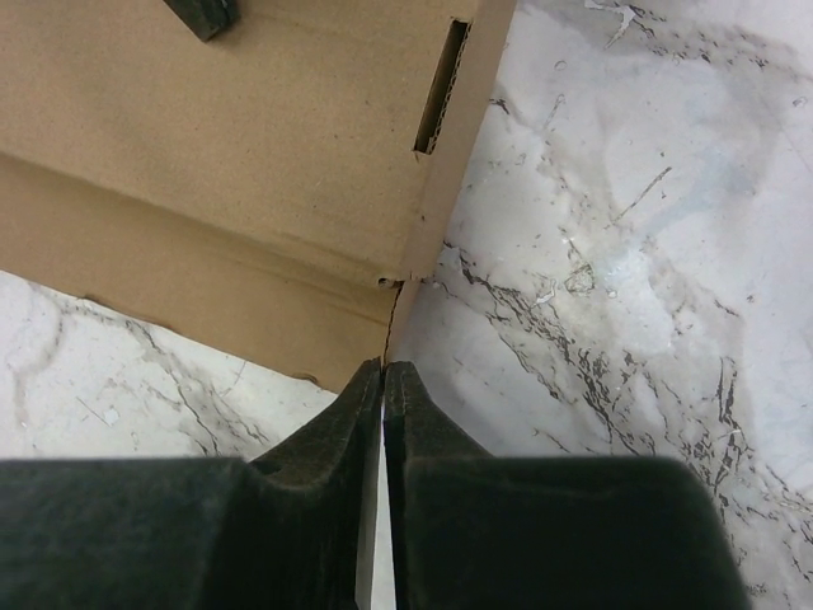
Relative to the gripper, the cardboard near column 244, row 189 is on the left.
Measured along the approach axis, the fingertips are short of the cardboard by 2 cm.
